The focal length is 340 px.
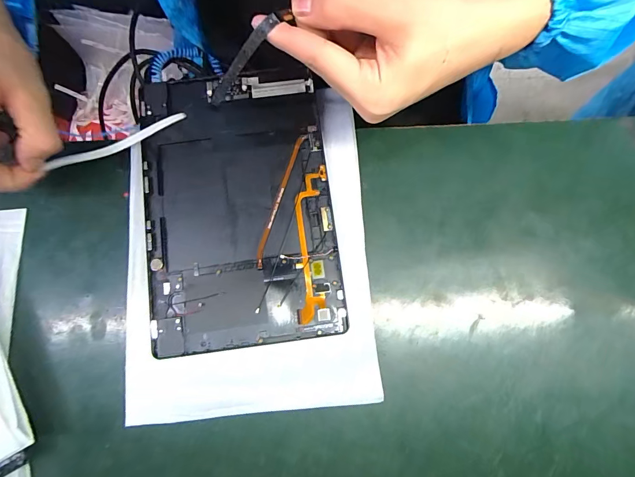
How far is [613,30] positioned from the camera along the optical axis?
211 millimetres

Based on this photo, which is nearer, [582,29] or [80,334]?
[582,29]

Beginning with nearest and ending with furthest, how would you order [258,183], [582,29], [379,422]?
[582,29], [379,422], [258,183]

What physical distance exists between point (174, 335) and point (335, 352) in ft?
0.41

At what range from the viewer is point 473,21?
0.640 ft

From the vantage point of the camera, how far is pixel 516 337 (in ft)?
0.90

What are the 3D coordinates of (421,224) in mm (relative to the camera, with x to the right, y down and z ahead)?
(88, -12, 289)

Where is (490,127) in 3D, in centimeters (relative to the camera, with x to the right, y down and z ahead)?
(15.5, -9.9, 30.5)

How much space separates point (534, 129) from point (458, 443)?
0.884 feet

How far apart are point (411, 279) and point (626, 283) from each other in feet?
0.58

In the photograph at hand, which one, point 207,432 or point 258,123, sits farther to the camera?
point 258,123

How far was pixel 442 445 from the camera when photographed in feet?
0.85

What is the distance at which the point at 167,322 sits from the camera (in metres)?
0.27

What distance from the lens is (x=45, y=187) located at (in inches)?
11.73

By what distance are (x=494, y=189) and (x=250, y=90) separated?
0.759ft

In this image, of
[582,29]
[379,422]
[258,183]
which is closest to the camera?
[582,29]

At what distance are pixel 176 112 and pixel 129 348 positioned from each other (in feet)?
0.66

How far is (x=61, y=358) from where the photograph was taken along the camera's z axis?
0.28m

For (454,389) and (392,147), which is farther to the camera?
(392,147)

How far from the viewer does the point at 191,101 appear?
30.5cm

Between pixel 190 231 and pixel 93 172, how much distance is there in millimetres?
106

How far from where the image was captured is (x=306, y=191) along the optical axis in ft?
0.95

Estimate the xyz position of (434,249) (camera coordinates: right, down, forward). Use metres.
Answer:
(0.098, 0.009, 0.286)
